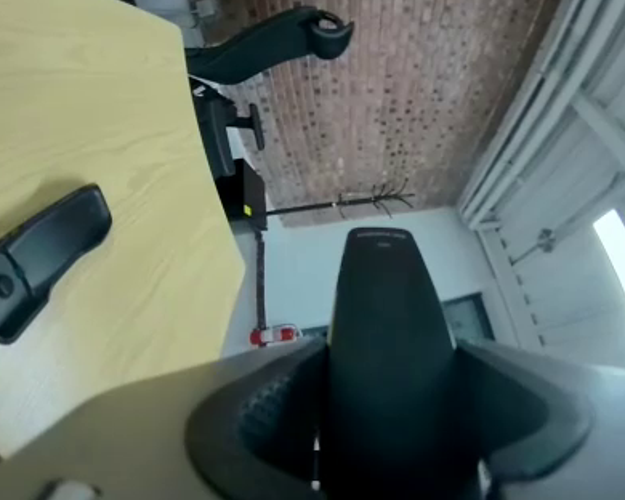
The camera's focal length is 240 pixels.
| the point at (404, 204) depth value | 9 feet |
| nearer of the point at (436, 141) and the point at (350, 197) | The point at (436, 141) |
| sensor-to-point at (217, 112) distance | 2 feet |
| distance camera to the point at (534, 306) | 6 feet |
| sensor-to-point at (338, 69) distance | 4 feet |
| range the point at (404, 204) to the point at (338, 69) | 6 feet |
